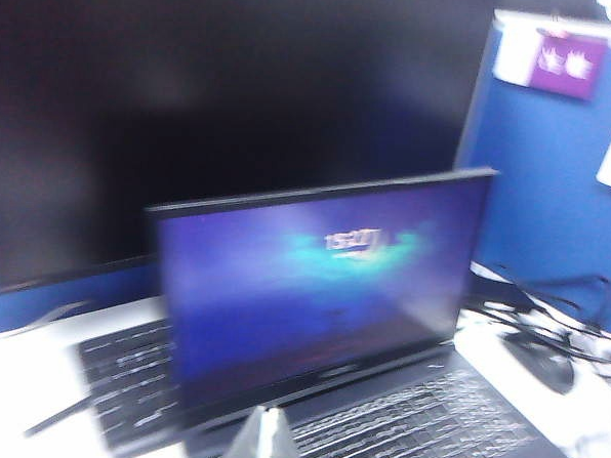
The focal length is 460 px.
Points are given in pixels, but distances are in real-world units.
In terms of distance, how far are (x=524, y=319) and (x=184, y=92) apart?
0.578 meters

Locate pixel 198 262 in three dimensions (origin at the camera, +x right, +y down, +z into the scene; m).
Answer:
(-0.086, 0.027, 0.377)

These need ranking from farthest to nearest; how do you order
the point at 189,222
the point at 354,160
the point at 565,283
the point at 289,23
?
the point at 565,283 > the point at 354,160 > the point at 289,23 > the point at 189,222

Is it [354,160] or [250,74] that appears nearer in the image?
[250,74]

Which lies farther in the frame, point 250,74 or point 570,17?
point 570,17

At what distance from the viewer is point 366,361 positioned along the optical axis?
52.4 cm

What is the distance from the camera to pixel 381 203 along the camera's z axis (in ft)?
1.443

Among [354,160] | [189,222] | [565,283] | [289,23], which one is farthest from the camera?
[565,283]

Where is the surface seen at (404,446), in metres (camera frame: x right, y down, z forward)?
(0.097, 0.213, 0.458)

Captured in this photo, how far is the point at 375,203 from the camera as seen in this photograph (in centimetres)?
43.6

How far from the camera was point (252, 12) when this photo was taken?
1.419ft

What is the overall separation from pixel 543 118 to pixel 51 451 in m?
0.842

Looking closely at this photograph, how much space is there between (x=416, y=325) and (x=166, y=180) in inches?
12.60

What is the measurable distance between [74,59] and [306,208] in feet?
0.722

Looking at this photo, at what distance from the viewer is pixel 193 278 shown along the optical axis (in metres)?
0.380

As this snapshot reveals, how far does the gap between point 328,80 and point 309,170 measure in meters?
0.106

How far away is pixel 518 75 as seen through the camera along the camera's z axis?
32.35 inches

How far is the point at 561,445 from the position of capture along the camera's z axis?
498 mm

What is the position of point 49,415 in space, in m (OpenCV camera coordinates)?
(-0.255, 0.186, 0.471)

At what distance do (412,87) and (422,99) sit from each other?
0.028m

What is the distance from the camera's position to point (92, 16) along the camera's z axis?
1.210 feet

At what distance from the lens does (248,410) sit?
0.467m

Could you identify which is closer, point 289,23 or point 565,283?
point 289,23
